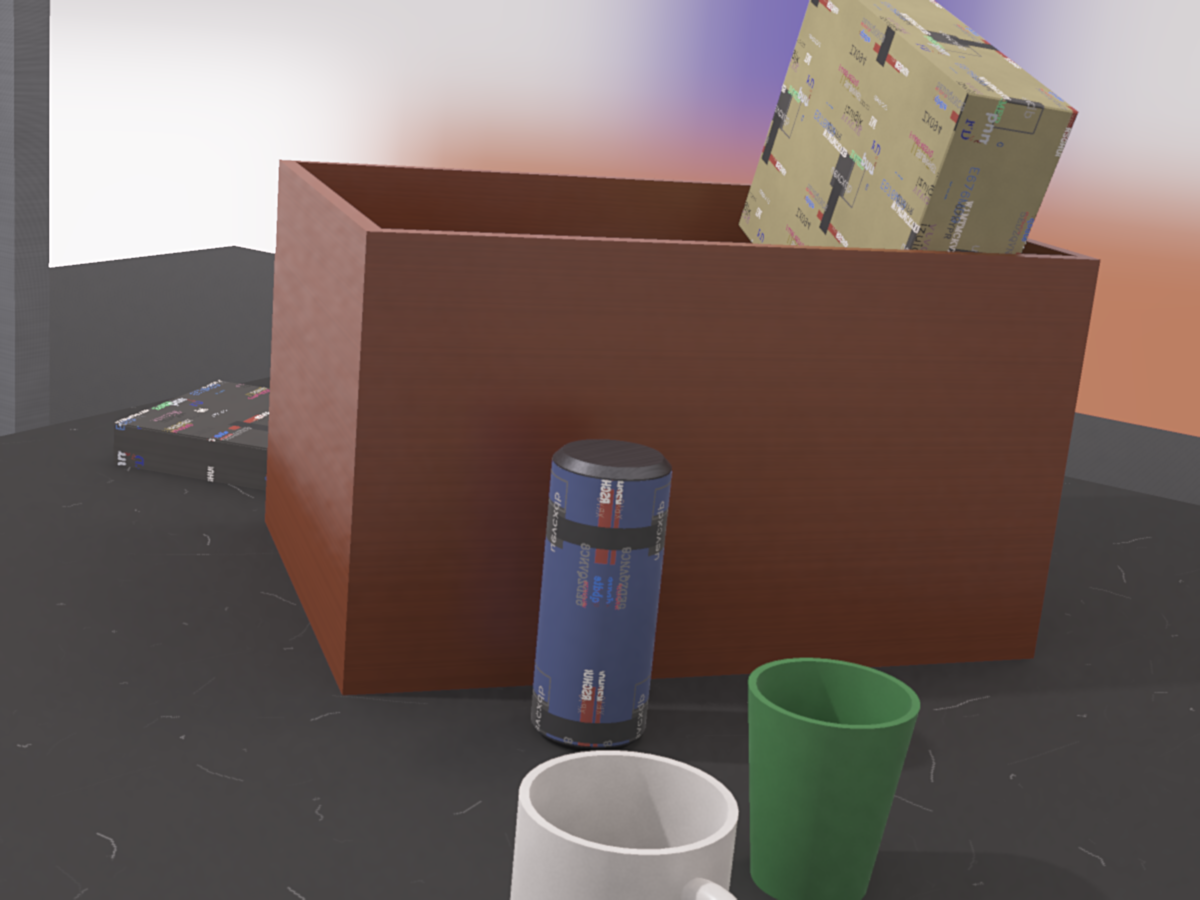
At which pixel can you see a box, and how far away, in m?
(904,136), 0.850 m

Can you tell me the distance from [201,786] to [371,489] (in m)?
0.154

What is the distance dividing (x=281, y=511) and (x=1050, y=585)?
0.471 metres

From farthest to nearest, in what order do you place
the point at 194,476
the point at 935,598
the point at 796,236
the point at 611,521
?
the point at 194,476, the point at 796,236, the point at 935,598, the point at 611,521

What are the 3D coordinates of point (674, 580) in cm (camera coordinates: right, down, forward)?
(3.7, 6.5, 83.4)

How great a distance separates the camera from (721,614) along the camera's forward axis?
33.40 inches

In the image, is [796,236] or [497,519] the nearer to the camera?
[497,519]

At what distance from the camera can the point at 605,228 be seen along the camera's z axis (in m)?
1.039

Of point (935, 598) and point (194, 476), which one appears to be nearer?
point (935, 598)

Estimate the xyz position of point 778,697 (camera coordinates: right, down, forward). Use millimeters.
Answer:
(71, 98, 669)

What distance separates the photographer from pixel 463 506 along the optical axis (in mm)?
787

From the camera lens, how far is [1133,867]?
2.292ft

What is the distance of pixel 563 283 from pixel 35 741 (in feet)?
1.004

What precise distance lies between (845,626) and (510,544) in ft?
0.628

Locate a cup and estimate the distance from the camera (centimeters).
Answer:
[823,773], 62.1 centimeters

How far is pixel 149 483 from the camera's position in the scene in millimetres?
1082

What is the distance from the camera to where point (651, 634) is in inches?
29.76

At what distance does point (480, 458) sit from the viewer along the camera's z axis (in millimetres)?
783

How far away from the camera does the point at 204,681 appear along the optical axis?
31.31 inches
